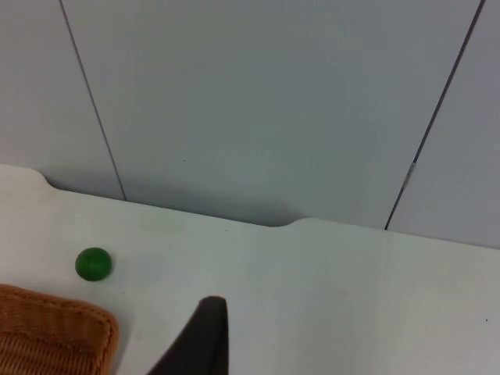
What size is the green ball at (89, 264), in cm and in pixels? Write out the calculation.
Real span ~ 4.7 cm
Opposite edges: (75, 264), (113, 264)
Span in the image = 113 - 75 = 38 px
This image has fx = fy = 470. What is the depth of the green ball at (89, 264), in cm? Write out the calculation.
Distance = focal length * real span / span in the image = 470 * 4.7 / 38 = 58.1 cm
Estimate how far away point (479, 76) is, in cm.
46.3
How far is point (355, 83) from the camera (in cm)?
50.1
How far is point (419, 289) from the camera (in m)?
0.631
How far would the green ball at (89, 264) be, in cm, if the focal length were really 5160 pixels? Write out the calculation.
Distance = focal length * real span / span in the image = 5160 * 4.7 / 38 = 638.2 cm
